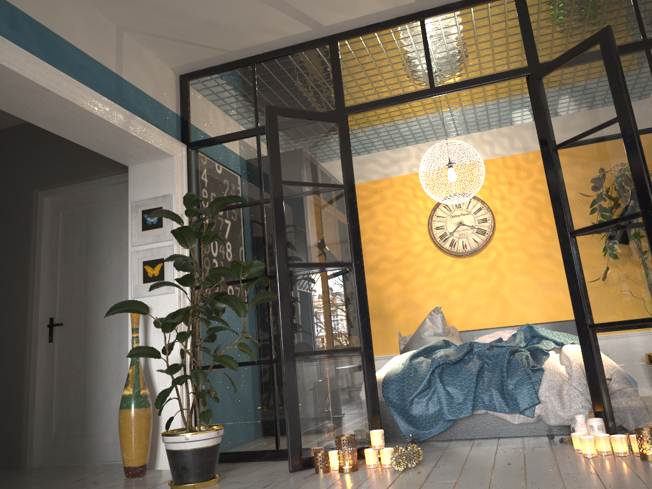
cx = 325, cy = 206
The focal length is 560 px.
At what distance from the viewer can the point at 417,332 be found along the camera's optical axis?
17.5 ft

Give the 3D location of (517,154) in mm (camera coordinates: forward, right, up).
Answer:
(6307, 2149, 578)

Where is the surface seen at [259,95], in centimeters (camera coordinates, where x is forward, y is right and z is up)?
(441, -52, 87)

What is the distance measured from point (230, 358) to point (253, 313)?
27.6 inches

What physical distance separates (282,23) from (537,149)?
11.4 ft

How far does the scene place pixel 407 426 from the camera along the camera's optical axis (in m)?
3.95

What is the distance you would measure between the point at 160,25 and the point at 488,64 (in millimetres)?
2315

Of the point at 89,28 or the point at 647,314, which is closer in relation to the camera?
the point at 647,314

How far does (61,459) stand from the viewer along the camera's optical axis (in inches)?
176

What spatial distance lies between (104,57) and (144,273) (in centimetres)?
156

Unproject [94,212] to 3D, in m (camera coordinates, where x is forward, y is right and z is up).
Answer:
(4.94, -2.03, -0.06)

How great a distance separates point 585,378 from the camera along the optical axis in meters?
3.62

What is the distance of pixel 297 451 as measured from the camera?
3272 mm

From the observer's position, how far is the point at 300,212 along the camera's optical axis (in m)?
3.73

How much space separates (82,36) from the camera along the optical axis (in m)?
3.58

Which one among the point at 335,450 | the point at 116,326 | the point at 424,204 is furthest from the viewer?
the point at 424,204

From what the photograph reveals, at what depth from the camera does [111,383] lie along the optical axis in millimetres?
4503

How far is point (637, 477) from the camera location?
2.46 metres

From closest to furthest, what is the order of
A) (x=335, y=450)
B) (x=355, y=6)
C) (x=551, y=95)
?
1. (x=335, y=450)
2. (x=551, y=95)
3. (x=355, y=6)

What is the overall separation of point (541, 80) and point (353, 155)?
11.1 feet

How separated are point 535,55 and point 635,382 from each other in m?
2.11

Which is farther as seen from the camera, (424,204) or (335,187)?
(424,204)

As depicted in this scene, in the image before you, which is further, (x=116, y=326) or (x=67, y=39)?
(x=116, y=326)
